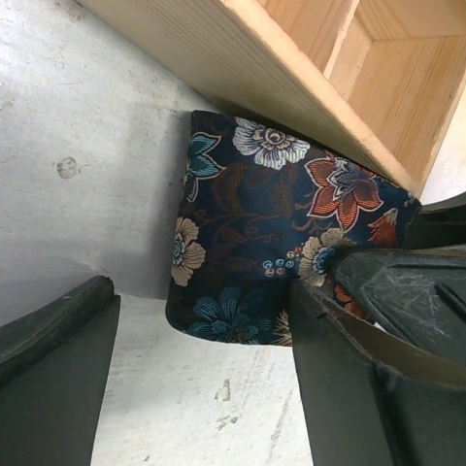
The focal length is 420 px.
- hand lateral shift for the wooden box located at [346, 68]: 3 inches right
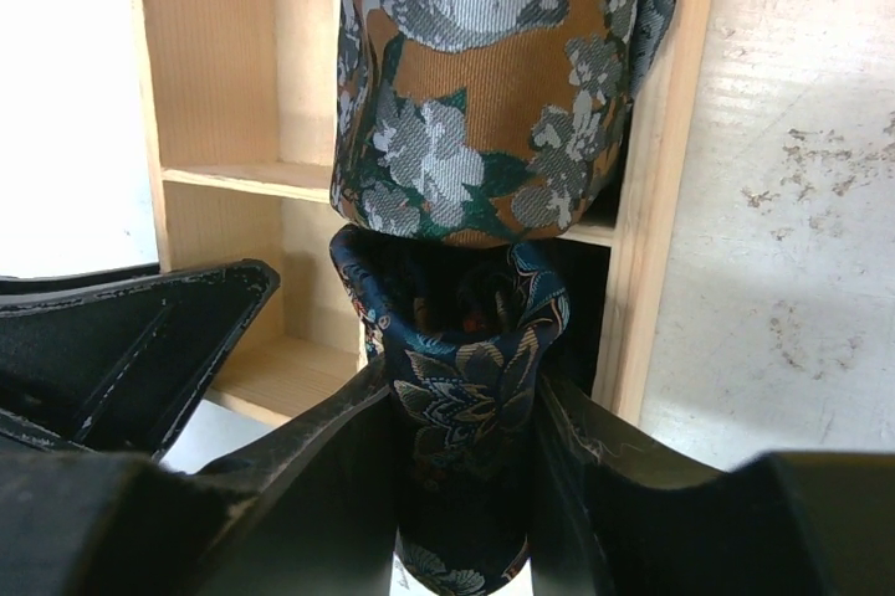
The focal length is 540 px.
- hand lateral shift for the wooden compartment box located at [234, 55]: 3 inches left
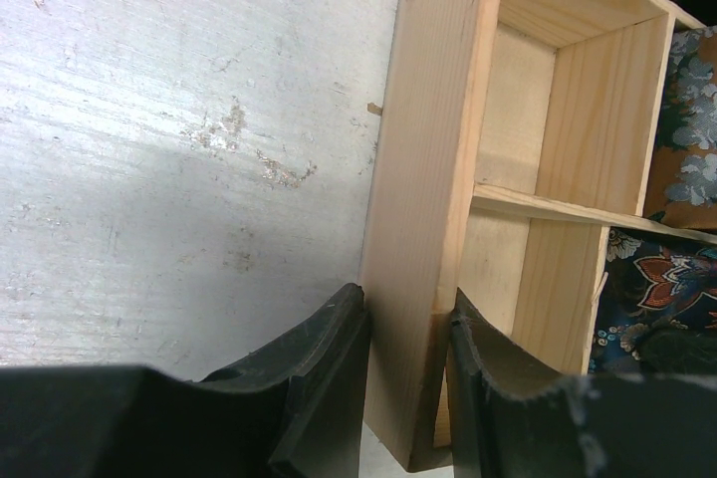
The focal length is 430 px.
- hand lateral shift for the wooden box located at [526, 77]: 2 inches right
